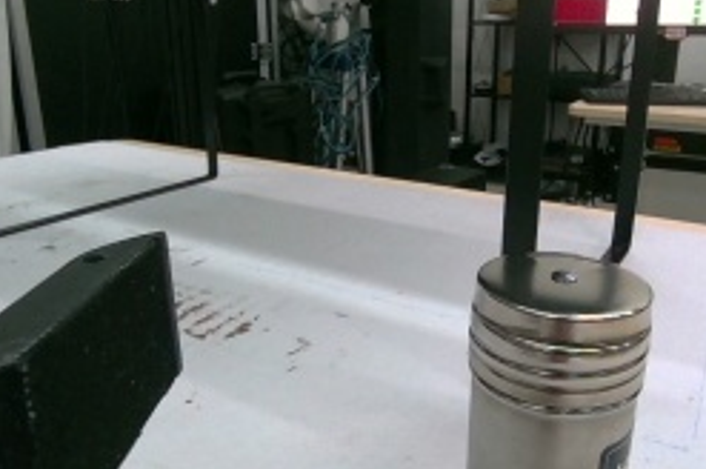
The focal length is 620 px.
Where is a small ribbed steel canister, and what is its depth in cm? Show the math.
Position in the image: (561, 307)
Endpoints: (472, 406), (631, 414)
Apparent size = √((631 - 472)² + (414 - 406)²) = 159 px
Physical size ≈ 3.6 cm
Distance = focal length × physical size / apparent size = 620 × 3.6 / 159 = 14.0 cm
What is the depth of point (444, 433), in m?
0.215
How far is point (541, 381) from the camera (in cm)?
13.1
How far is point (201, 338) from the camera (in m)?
0.276
